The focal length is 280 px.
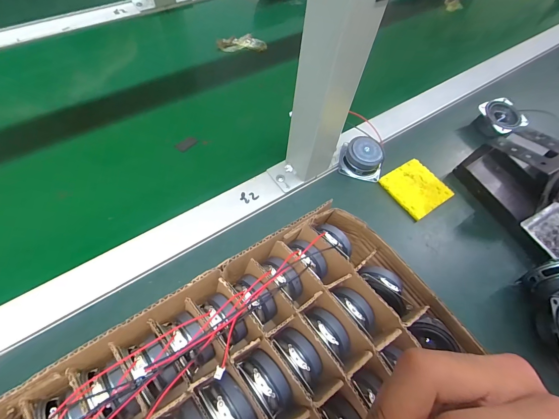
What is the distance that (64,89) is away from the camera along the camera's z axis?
1.640 feet

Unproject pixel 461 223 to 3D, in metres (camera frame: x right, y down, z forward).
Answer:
(0.215, 0.017, 0.333)

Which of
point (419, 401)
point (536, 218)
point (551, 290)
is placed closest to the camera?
point (419, 401)

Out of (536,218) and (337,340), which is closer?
(337,340)

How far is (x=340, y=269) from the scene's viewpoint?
0.807 feet

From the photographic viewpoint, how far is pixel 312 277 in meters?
0.232

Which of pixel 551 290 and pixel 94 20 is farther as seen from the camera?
pixel 94 20

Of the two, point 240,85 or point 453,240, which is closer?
point 453,240

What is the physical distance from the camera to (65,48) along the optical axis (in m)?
0.468

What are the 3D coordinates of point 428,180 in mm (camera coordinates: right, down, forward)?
(184, -36, 350)

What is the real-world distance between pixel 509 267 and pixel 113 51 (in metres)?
0.680

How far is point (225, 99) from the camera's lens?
0.404m

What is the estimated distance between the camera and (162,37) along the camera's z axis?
54.2 centimetres

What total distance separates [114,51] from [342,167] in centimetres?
47.1

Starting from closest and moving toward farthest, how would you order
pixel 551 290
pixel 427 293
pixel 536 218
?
pixel 427 293, pixel 551 290, pixel 536 218

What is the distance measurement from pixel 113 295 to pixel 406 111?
43.6 cm

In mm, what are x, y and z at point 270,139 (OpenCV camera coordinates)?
(-12, -92, 373)

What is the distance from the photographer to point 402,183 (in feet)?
1.124

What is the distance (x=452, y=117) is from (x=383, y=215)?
8.24 inches

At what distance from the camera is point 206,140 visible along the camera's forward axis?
367mm

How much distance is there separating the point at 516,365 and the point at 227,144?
1.099ft

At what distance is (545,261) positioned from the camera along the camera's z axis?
27.1 cm

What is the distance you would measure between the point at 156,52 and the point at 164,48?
1.7 centimetres
